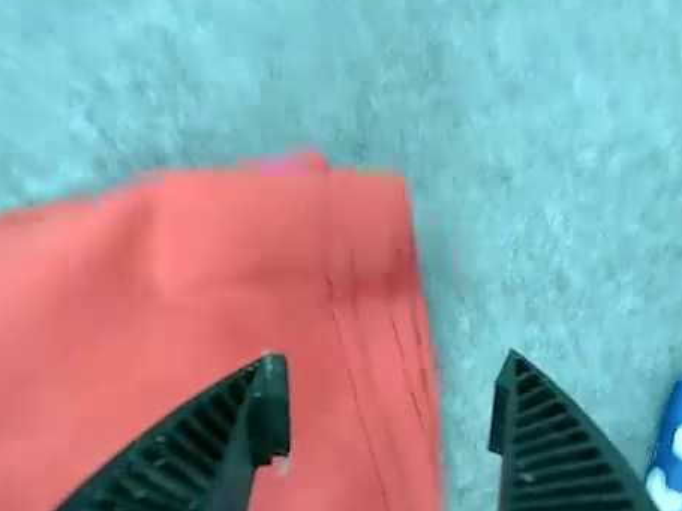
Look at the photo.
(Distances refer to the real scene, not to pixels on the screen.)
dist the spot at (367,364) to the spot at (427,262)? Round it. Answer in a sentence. Measured in 3D, the distance from the spot at (367,364) to the spot at (427,262) is 2 inches.
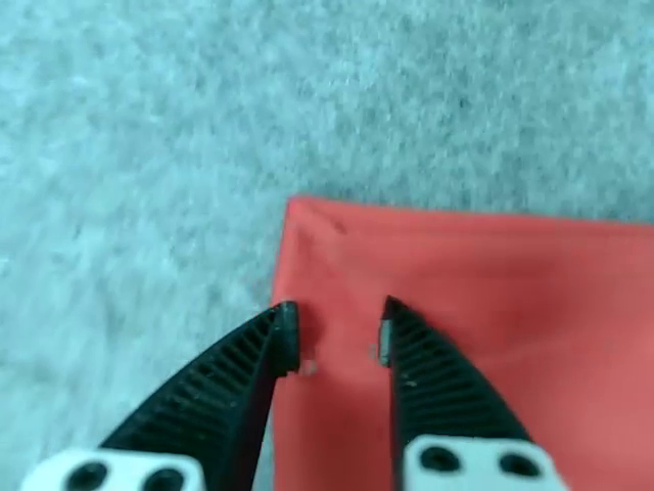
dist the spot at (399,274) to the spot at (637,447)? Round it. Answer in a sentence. Measured in 3D, the distance from the spot at (399,274) to the spot at (637,447) is 4 inches.
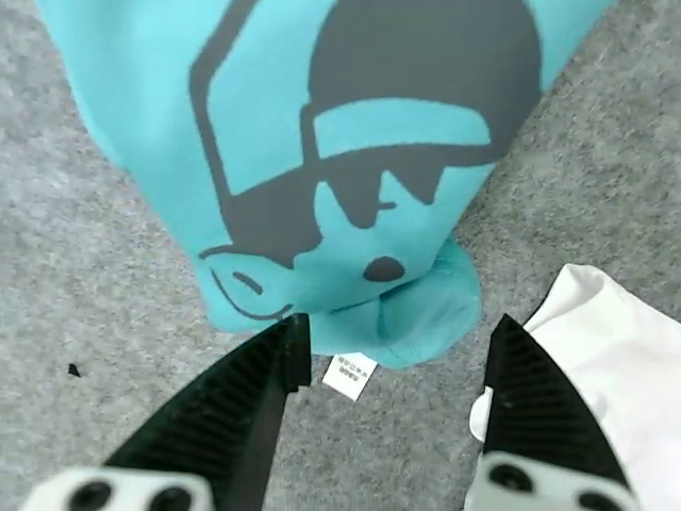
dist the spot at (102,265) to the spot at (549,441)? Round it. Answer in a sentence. Measured in 3D, the distance from the spot at (102,265) to the spot at (549,441) is 5 inches.
